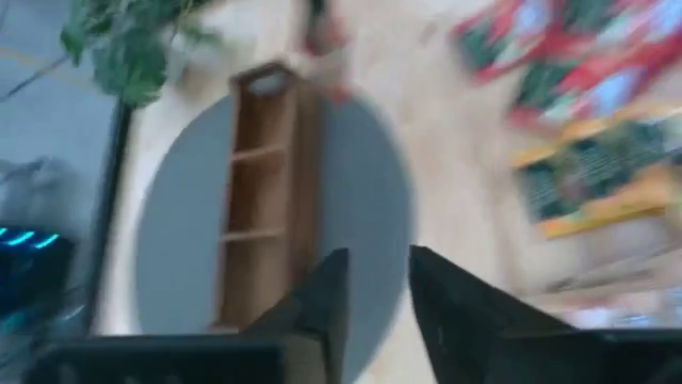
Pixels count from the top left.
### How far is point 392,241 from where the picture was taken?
28.6 centimetres.

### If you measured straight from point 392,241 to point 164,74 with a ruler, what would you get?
35.2 centimetres.

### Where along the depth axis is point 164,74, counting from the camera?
42.5 centimetres.

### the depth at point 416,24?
33.7 centimetres.

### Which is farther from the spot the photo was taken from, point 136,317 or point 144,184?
Point 144,184.

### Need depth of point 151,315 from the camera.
40.3 centimetres.

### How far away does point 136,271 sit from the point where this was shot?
43.8 centimetres.

